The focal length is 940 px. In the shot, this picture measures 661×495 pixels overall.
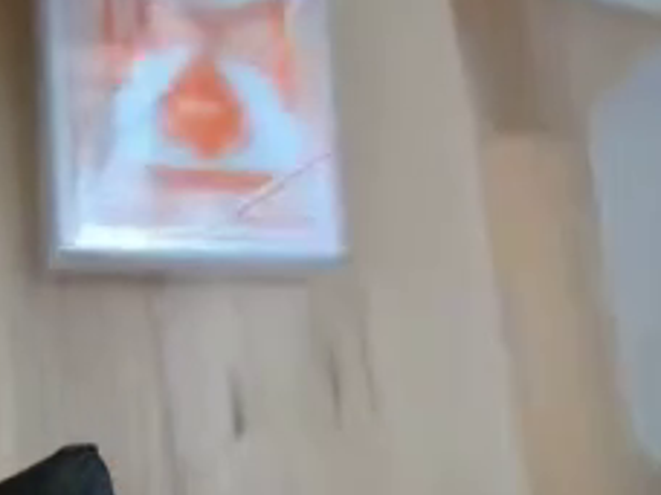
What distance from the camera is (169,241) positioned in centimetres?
20.4

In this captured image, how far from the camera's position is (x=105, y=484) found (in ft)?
0.347

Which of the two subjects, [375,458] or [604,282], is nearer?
[375,458]

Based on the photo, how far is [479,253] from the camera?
263 millimetres

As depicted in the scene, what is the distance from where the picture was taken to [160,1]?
218 millimetres

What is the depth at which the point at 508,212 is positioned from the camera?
271mm

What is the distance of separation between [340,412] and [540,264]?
0.080 metres

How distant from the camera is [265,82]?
0.223 metres

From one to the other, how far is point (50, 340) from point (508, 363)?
4.80 inches

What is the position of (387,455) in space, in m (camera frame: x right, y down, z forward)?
(0.014, 0.052, 0.233)

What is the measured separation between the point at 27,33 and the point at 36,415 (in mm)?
87

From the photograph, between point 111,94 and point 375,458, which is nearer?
point 111,94

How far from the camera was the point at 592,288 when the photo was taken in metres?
0.278

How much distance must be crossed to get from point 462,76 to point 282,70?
71 millimetres

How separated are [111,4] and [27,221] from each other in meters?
0.051

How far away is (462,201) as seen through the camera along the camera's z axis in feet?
0.868

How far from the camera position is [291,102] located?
8.86 inches

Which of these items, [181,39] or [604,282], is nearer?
[181,39]

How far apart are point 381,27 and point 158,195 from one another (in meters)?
0.095

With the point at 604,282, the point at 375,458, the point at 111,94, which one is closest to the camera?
the point at 111,94

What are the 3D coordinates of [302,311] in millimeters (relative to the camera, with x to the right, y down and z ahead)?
(-7, 16, 233)

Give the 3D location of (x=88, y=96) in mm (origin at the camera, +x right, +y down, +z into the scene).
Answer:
(-51, -31, 204)

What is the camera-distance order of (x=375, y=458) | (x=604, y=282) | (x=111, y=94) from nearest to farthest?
(x=111, y=94) < (x=375, y=458) < (x=604, y=282)
